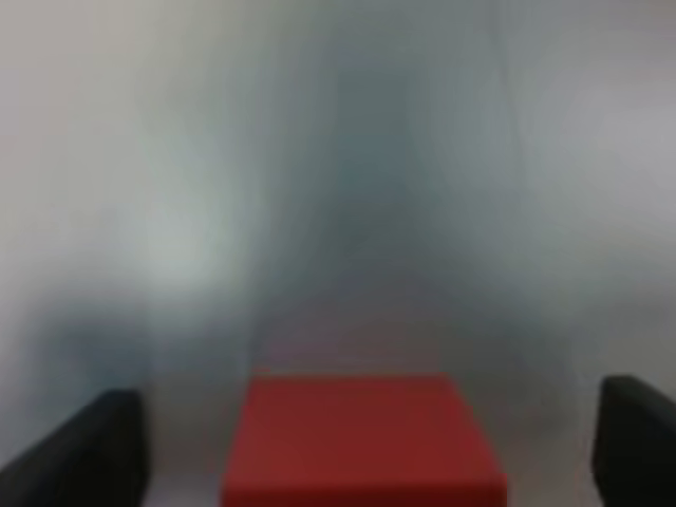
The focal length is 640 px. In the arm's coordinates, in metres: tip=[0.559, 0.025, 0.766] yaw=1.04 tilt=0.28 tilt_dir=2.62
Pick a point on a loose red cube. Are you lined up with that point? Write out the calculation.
Loose red cube: at (365, 423)
Where the gripper would land: (353, 414)
Gap right in the picture ≈ 0.001 m
Gap up in the picture ≈ 0.005 m
Picture right, in the arm's axes = (cos(yaw), sin(yaw)) = (cos(1.04), sin(1.04)) = (0.506, 0.862)
Picture up, in the arm's axes = (-sin(yaw), cos(yaw)) = (-0.862, 0.506)
Move = gap right × picture right + gap up × picture up = 0.001 × (0.506, 0.862) + 0.005 × (-0.862, 0.506) = (-0.004, 0.003) m
Goal = tip + move = (0.559, 0.025) + (-0.004, 0.003) = (0.555, 0.028) m
Length of the move = √((-0.004)² + 0.003²) = 0.005 m
Lined up (within 0.02 m)? 0.005 < 0.02, so yes
